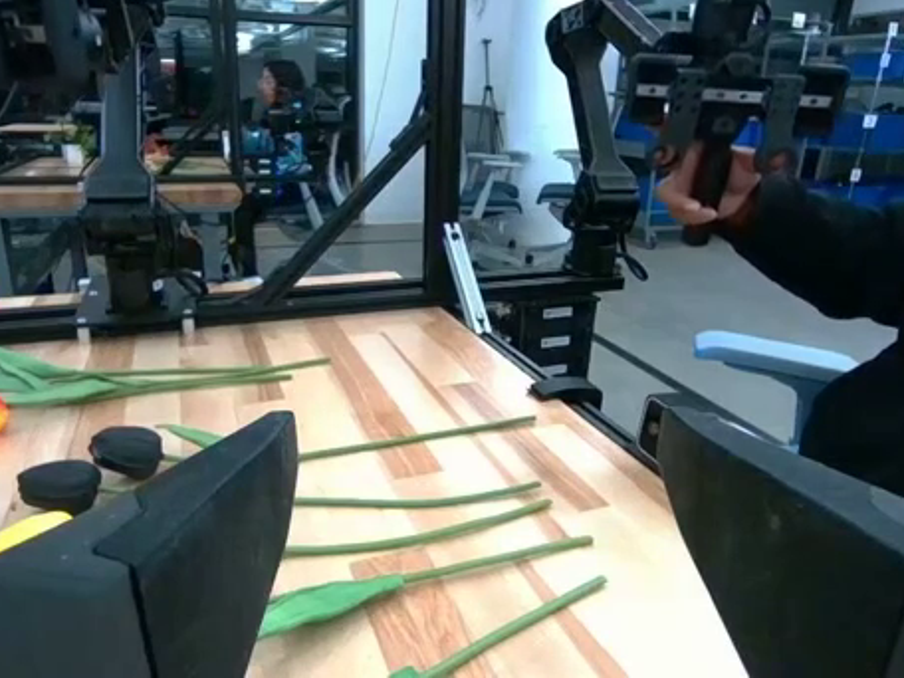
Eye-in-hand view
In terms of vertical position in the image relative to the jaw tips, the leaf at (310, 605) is further down.
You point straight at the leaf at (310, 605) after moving 0.074 meters left and 0.201 meters down.
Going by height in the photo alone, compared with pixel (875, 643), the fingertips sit higher.
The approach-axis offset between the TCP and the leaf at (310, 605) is 0.175 meters.
